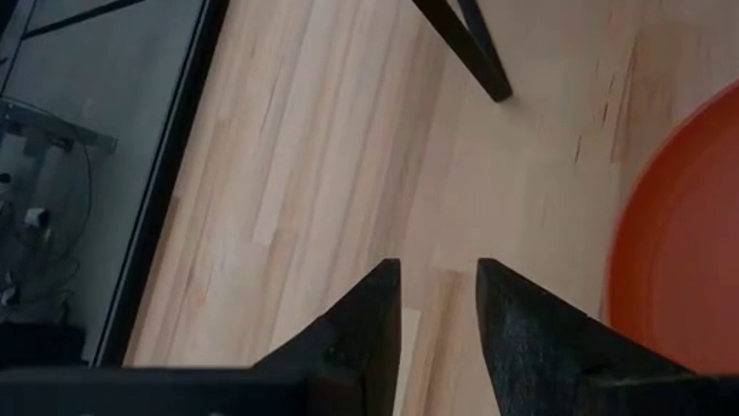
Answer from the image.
Query: how much deeper in the frame is the spot at pixel (83, 150) than the spot at pixel (496, 411)
Measure in m. Tell me briefly.
Result: Looks like 2.33 m.
Query: Are the camera and the spot at pixel (163, 27) less than 1.1 m apart? Reply YES or NO.
Result: NO
Query: From the camera, how far is the spot at pixel (30, 57) (m)? Tell me briefly.
Result: 3.47 m from the camera.
Query: Which object has the greater depth, the spot at pixel (608, 227) or the spot at pixel (134, 342)? Answer in a sentence.
Result: The spot at pixel (134, 342) is more distant.
Query: What is the direct line distance between the spot at pixel (30, 57) and the spot at pixel (608, 227) (m)? Tell me briefly.
Result: 4.27 m or so.
